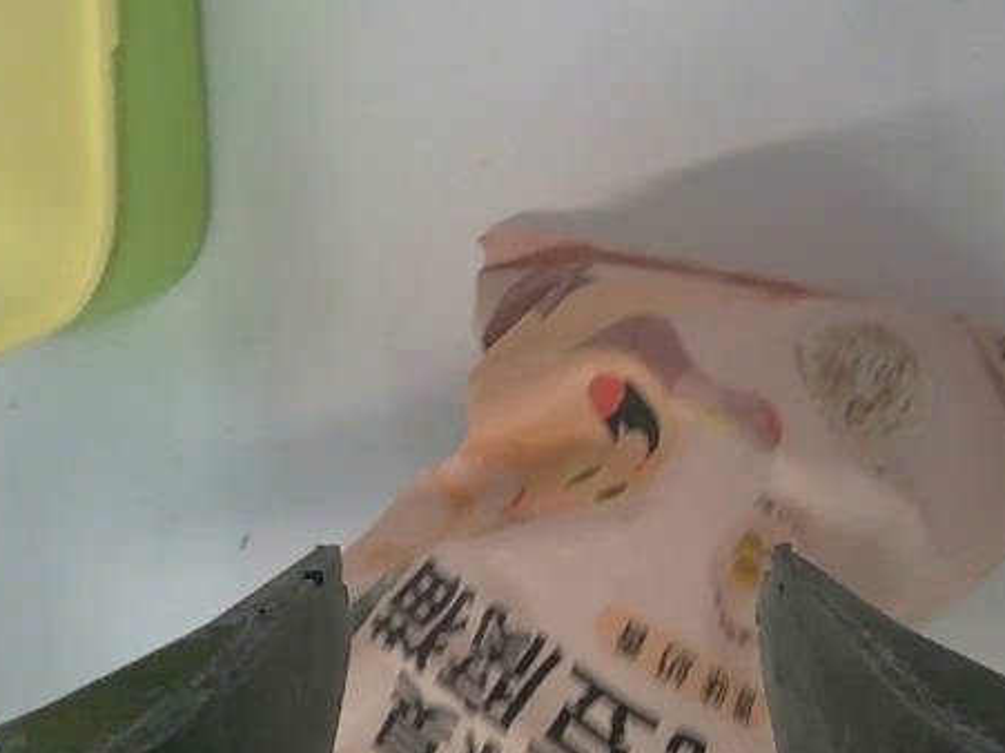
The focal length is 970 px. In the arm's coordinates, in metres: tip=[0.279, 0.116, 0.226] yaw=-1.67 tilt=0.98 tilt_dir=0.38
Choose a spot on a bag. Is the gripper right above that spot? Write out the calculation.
Bag: at (718, 413)
Where the gripper would land: (815, 497)
Gap right in the image ≈ -0.020 m
Gap up in the image ≈ 0.021 m
Image right, in the arm's axes = (cos(yaw), sin(yaw)) = (cos(-1.67), sin(-1.67)) = (-0.099, -0.995)
Image up, in the arm's axes = (-sin(yaw), cos(yaw)) = (0.995, -0.099)
Move = gap right · image right + gap up · image up = -0.020 · (-0.099, -0.995) + 0.021 · (0.995, -0.099) = (0.023, 0.018) m
Target = tip + move = (0.279, 0.116) + (0.023, 0.018) = (0.302, 0.134) m
Distance to move = √(0.023² + 0.018²) = 0.029 m
Lined up (within 0.02 m)? 0.029 ≥ 0.02, so no
